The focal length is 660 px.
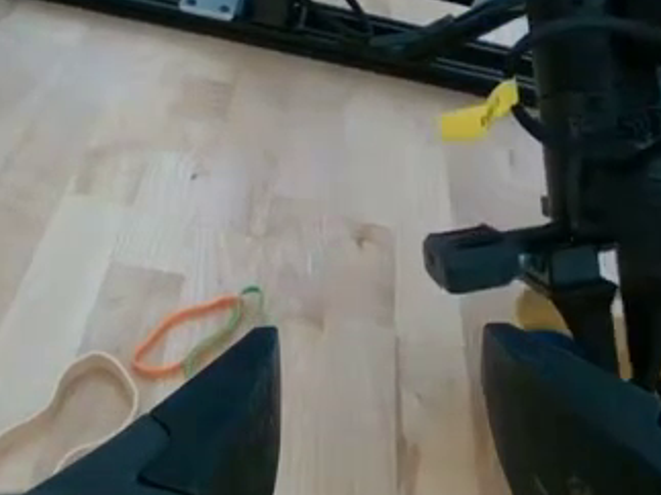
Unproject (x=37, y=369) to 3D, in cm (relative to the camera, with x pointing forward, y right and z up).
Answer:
(36.2, -16.1, -6.7)

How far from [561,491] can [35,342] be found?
1.152 ft

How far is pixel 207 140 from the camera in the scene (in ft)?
1.695

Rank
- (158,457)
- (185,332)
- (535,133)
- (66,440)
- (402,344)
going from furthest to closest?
(402,344), (185,332), (66,440), (535,133), (158,457)

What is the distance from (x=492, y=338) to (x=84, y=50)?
543 millimetres

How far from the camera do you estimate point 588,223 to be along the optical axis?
29.7cm

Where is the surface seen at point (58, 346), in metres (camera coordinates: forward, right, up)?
(0.373, -0.155, -0.056)

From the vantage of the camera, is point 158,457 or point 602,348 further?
point 602,348

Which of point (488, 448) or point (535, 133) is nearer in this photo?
point (535, 133)

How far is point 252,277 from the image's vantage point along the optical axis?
0.438 meters

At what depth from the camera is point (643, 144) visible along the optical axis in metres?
0.282

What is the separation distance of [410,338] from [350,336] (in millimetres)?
40

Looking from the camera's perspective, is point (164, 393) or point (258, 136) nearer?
point (164, 393)

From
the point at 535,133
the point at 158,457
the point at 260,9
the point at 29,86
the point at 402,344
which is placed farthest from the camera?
the point at 260,9

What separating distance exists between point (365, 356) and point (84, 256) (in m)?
0.188

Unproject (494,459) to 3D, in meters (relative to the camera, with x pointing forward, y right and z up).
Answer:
(0.389, 0.095, -0.123)

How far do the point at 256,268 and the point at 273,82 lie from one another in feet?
0.706

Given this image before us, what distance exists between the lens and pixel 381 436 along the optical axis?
38.2cm

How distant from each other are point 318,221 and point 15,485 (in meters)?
0.257

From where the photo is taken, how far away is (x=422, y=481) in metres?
0.370

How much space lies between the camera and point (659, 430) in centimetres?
6.9

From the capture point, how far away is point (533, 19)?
30.3 centimetres

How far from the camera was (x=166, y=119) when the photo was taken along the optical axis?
0.523m
